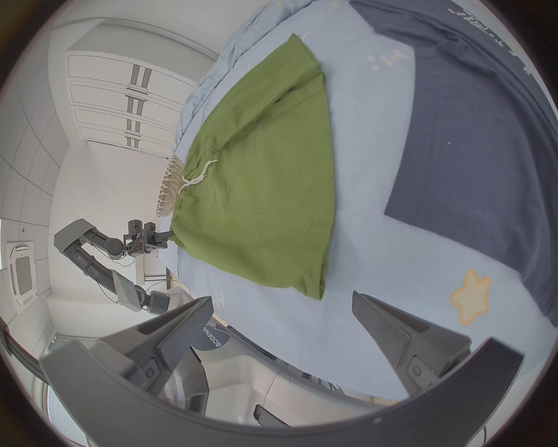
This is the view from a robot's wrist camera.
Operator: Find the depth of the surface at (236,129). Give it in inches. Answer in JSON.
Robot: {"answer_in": 8.9}
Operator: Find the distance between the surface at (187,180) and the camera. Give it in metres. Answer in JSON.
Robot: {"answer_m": 0.408}
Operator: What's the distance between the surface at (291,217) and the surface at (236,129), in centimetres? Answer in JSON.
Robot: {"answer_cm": 18.9}
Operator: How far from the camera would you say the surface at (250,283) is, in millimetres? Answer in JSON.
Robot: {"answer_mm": 202}
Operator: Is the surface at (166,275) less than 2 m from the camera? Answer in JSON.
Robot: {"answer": false}
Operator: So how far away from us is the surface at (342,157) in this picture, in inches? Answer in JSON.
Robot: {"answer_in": 5.1}
